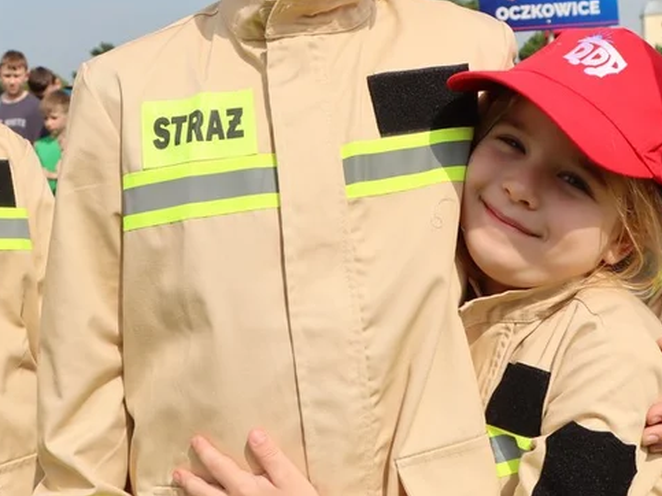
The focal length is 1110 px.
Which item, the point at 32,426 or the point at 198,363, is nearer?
the point at 198,363

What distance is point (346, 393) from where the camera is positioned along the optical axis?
156 centimetres

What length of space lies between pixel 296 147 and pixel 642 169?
1.77 feet

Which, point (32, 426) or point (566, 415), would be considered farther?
point (32, 426)

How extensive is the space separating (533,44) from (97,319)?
2506 inches

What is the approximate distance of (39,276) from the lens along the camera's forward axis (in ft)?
7.04

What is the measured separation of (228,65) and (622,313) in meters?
0.72

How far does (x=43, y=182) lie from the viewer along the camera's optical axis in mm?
2208

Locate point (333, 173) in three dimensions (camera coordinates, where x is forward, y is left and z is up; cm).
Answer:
(161, 0, 11)

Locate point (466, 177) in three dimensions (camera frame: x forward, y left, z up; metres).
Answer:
(1.72, -0.21, 0.11)

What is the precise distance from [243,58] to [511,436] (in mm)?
702

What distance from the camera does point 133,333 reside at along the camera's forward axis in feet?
5.50

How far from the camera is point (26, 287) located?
83.3 inches

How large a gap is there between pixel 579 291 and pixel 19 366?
1025 mm

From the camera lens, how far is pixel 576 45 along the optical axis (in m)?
1.79

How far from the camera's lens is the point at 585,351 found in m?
1.64

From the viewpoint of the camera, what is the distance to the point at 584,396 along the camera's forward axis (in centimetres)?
160

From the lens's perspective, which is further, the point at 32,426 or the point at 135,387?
the point at 32,426

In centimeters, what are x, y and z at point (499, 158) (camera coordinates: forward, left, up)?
(172, -26, 14)

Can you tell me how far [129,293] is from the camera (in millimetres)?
1677

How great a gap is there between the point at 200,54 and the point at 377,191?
370mm
